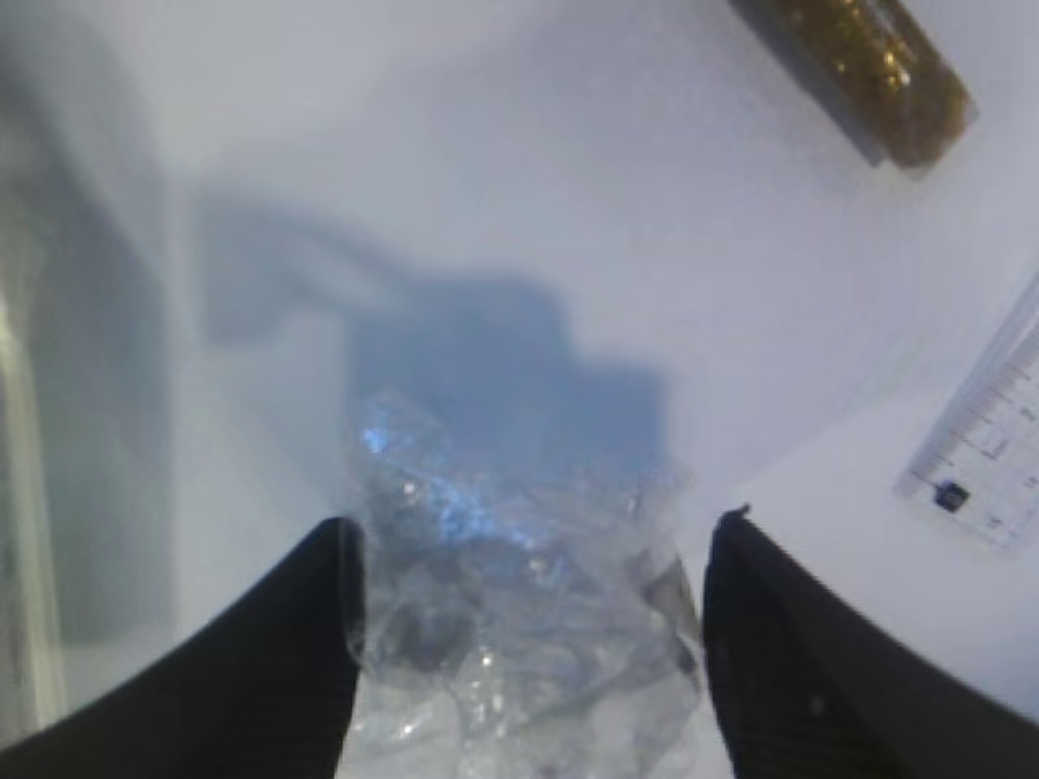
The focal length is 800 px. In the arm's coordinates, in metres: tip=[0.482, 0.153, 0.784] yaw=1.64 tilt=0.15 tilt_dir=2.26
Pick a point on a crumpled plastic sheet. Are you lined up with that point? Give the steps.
Crumpled plastic sheet: pixel (520, 635)
Going straight down, the gripper lands at: (533, 564)
Gap right in the image ≈ -0.003 m
Gap up in the image ≈ -0.009 m
Image right, in the arm's axes = (cos(yaw), sin(yaw)) = (cos(1.64), sin(1.64)) = (-0.069, 0.998)
Image up, in the arm's axes = (-sin(yaw), cos(yaw)) = (-0.998, -0.069)
Move = gap right × image right + gap up × image up = -0.003 × (-0.069, 0.998) + (-0.009) × (-0.998, -0.069) = (0.009, -0.002) m
Goal = tip + move = (0.482, 0.153) + (0.009, -0.002) = (0.491, 0.151) m
Distance to move = √(0.009² + (-0.002)²) = 0.009 m
Lined up (within 0.02 m)? 0.009 < 0.02, so yes
